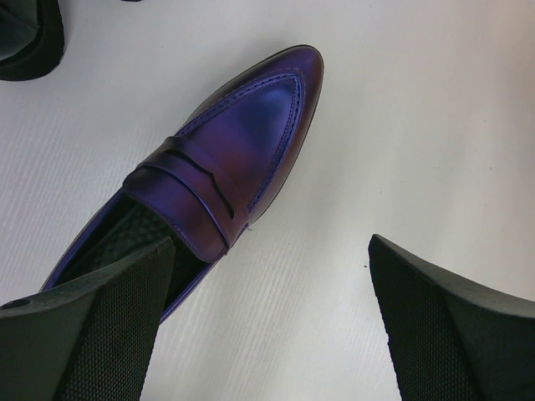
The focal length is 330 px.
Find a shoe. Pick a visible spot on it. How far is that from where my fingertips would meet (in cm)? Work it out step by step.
Where the fingertips would meet: pixel (268, 243), depth ~ 14.9 cm
Shoe: pixel (205, 185), depth ~ 21.3 cm
Forward = object depth - fingertip depth = 21.3 - 14.9 = 6.4 cm
Right of the fingertips ~ -4.2 cm
Down from the fingertips ~ -2.9 cm
Total distance = sqrt(forward**2 + right**2 + down**2) = sqrt(6.4**2 + (-4.2)**2 + (-2.9)**2) = 8.2 cm
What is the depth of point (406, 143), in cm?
33.8
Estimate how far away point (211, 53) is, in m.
0.288
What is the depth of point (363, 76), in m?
0.323
